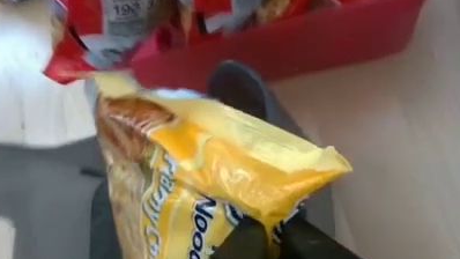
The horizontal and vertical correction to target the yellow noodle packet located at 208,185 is 19 millimetres to the left and 16 millimetres up.
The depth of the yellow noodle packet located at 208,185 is 99 millimetres.
